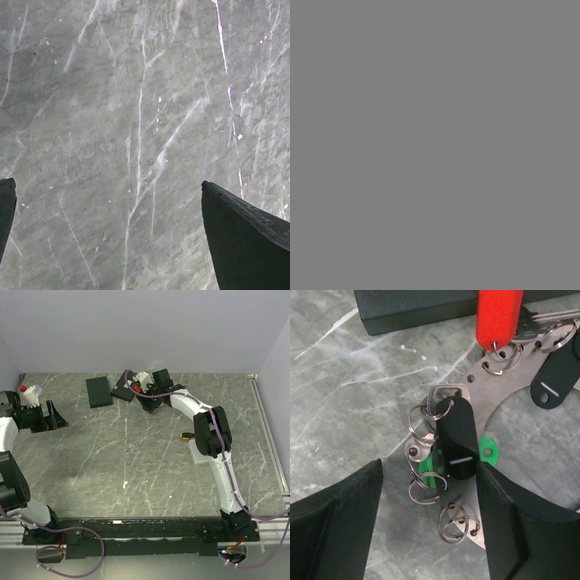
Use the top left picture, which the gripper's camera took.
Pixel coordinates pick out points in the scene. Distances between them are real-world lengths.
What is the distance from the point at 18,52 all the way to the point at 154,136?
5.83 inches

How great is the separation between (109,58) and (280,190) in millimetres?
305

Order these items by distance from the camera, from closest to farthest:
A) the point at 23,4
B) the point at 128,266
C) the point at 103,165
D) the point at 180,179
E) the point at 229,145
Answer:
the point at 23,4 → the point at 103,165 → the point at 128,266 → the point at 180,179 → the point at 229,145

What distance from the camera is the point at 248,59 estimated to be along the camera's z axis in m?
0.396

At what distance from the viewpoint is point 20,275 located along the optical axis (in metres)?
0.255

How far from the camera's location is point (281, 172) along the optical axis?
45.0 cm

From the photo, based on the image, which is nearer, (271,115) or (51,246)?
(51,246)

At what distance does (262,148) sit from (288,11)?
184mm

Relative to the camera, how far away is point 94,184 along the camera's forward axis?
28.9cm

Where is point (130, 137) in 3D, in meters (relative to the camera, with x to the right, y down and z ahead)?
(-0.014, -0.007, 0.307)

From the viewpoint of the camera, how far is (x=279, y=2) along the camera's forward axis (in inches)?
16.65

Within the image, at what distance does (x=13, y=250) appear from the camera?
25.0 cm

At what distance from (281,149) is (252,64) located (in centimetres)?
12.5

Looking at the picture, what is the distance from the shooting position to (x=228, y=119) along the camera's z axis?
0.383 meters

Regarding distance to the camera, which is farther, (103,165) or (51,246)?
(103,165)

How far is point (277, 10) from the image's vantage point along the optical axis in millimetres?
422

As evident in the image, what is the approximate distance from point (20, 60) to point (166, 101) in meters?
0.148

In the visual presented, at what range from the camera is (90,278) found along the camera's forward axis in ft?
0.959

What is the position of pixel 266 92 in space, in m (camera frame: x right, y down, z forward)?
(0.153, -0.067, 0.419)

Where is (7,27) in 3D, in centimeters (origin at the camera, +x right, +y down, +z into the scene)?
(-10.6, -9.0, 23.7)

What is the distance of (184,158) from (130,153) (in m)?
0.069

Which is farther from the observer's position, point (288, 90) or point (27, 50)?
point (288, 90)

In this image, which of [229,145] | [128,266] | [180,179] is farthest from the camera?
[229,145]
